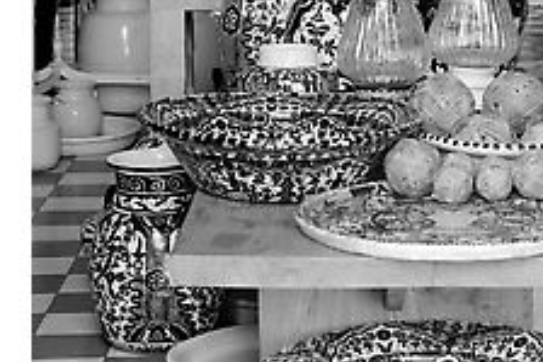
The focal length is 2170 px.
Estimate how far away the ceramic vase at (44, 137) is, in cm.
659.8
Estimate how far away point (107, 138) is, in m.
6.852
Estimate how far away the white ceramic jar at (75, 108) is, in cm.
685.2
